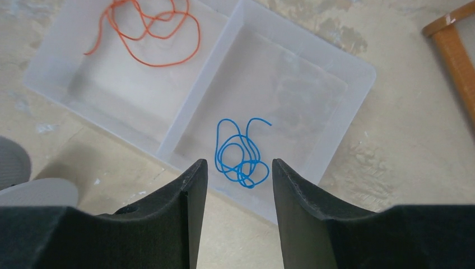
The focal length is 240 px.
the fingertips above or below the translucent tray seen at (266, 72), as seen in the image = below
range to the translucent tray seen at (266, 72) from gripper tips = 16.0 cm
